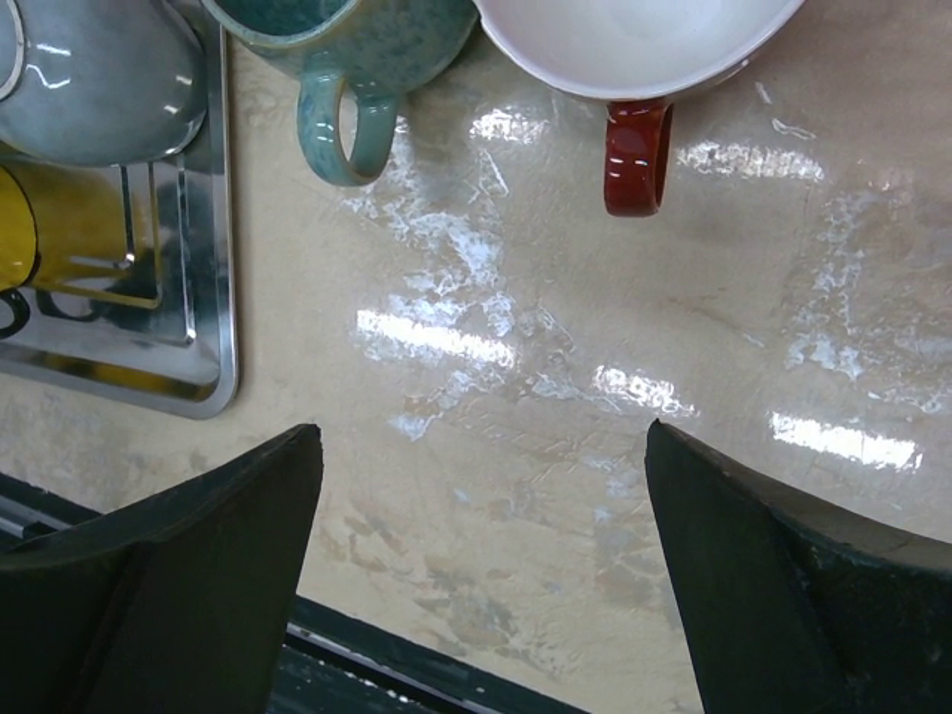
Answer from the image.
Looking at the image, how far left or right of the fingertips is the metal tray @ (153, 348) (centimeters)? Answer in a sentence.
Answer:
The off-center distance of the metal tray @ (153, 348) from the gripper centerline is 21 cm to the left.
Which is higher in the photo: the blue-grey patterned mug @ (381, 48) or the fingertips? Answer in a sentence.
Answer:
The blue-grey patterned mug @ (381, 48) is higher in the photo.
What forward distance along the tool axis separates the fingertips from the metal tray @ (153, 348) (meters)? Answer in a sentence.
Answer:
The forward offset of the metal tray @ (153, 348) from the gripper's fingertips along the gripper's axis is 0.16 m.
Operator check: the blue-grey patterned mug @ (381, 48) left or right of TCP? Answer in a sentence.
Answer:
Relative to the end effector, the blue-grey patterned mug @ (381, 48) falls on the left.
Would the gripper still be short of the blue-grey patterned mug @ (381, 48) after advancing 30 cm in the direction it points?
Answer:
No
